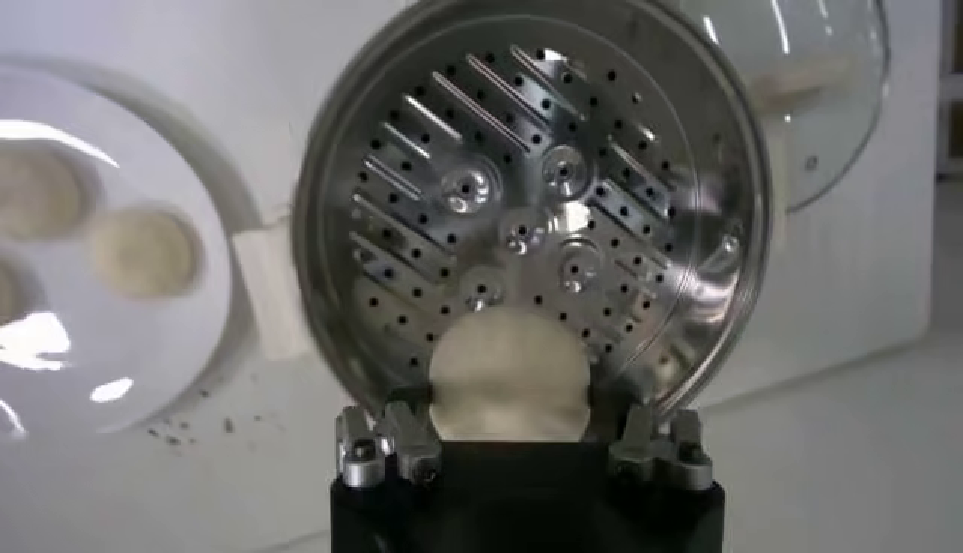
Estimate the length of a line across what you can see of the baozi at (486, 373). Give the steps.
True size ≈ 7.5 cm
Edge pixels: (429, 373), (589, 373)
Size in pixels = 589 - 429 = 160 px
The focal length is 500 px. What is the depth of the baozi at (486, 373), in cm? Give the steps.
Distance from the camera = focal length · true size / size in pixels = 500 · 7.5 / 160 = 23.4 cm
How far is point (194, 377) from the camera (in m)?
0.477
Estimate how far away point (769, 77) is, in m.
0.485
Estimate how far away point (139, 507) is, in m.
0.511
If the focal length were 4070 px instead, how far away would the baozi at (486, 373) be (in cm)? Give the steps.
Distance from the camera = focal length · true size / size in pixels = 4070 · 7.5 / 160 = 190.8 cm
